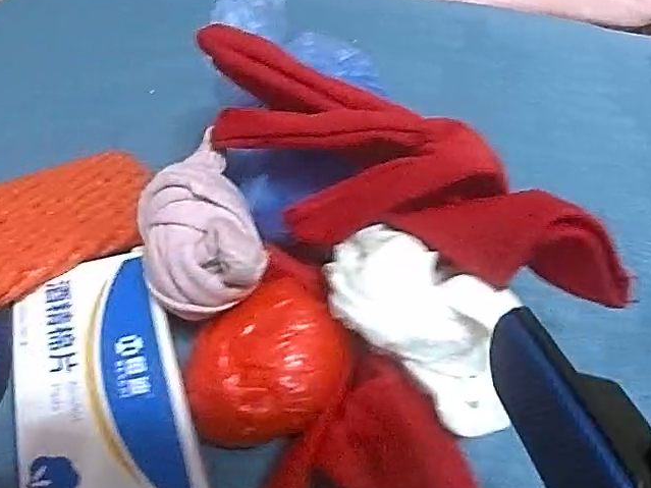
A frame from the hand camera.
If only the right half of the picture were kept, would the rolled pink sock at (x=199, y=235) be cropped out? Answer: Yes
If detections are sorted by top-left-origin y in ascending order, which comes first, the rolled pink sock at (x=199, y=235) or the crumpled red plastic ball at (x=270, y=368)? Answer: The rolled pink sock
